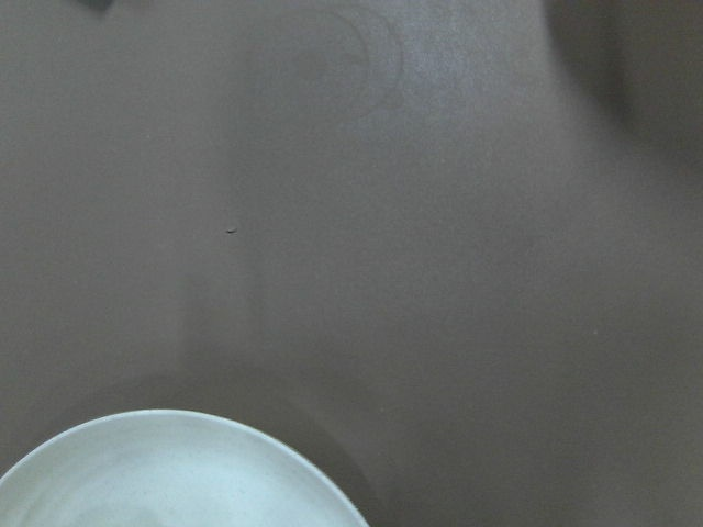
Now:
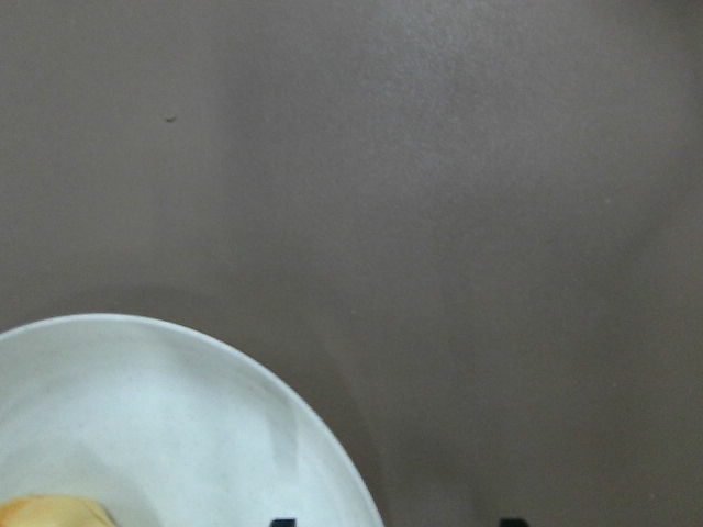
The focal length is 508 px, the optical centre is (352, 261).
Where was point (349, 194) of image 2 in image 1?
[383, 300]
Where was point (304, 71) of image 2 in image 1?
[350, 194]
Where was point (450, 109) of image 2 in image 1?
[468, 237]
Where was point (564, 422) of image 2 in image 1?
[542, 494]
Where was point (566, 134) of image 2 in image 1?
[557, 267]
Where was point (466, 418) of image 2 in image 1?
[466, 488]
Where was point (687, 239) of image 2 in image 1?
[644, 358]
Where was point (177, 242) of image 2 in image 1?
[236, 328]
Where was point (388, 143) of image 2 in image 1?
[416, 260]
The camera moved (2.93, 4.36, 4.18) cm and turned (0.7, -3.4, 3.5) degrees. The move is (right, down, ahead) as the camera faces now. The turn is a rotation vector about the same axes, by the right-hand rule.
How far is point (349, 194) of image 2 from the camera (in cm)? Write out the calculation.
Match in image 1: (383, 300)
Lens distortion: small
Corrected for the turn = (383, 300) rotated by (-0.7, 3.4, -3.5) degrees = (416, 304)
Parallax in y = 304 − 194 = 110 px
Pixels from centre = 304 − 261 = 43 px
Depth = (focal length × move down − pixels from centre × move ahead) / parallax = (508 × 4.36 − 43 × 4.18) / 110 = (2214.88 − 179.74) / 110 = 2035.14 / 110 = 18.5 cm
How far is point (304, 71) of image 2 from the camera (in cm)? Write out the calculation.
Match in image 1: (350, 194)
Lens distortion: small
Corrected for the turn = (350, 194) rotated by (-0.7, 3.4, -3.5) degrees = (376, 200)
Parallax in y = 200 − 71 = 129 px
Pixels from centre = 200 − 261 = -61 px
Depth = (focal length × move down − pixels from centre × move ahead) / parallax = (508 × 4.36 − (-61) × 4.18) / 129 = (2214.88 − (-254.98)) / 129 = 2469.86 / 129 = 19.1 cm
